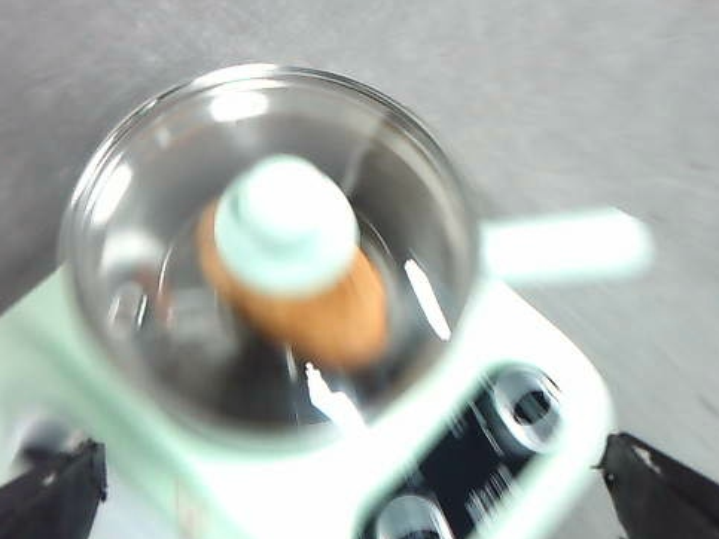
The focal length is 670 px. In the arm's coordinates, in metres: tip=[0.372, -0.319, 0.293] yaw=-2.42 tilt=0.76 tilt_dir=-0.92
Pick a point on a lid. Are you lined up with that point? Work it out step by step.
Lid: pixel (294, 225)
Spot straight below the gripper: (334, 534)
Gap right in the picture: about -0.017 m
Gap up in the picture: about 0.087 m
Picture right, in the arm's axes = (cos(yaw), sin(yaw)) = (cos(-2.42), sin(-2.42)) = (-0.751, -0.661)
Picture up, in the arm's axes = (-sin(yaw), cos(yaw)) = (0.661, -0.751)
Move = gap right * picture right + gap up * picture up = -0.017 * (-0.751, -0.661) + 0.087 * (0.661, -0.751) = (0.070, -0.054) m
New position = tip + move = (0.372, -0.319) + (0.070, -0.054) = (0.442, -0.373) m
Distance to move = sqrt(0.070^2 + (-0.054)^2) = 0.088 m
Lined up (within 0.02 m)? 0.088 >= 0.02, so no
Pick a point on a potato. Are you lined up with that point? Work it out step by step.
Potato: pixel (323, 311)
Spot straight below the gripper: (334, 534)
Gap right in the picture: about -0.007 m
Gap up in the picture: about 0.074 m
Picture right, in the arm's axes = (cos(yaw), sin(yaw)) = (cos(-2.42), sin(-2.42)) = (-0.751, -0.661)
Picture up, in the arm's axes = (-sin(yaw), cos(yaw)) = (0.661, -0.751)
Move = gap right * picture right + gap up * picture up = -0.007 * (-0.751, -0.661) + 0.074 * (0.661, -0.751) = (0.054, -0.051) m
New position = tip + move = (0.372, -0.319) + (0.054, -0.051) = (0.426, -0.370) m
Distance to move = sqrt(0.054^2 + (-0.051)^2) = 0.074 m
Lined up (within 0.02 m)? 0.074 >= 0.02, so no
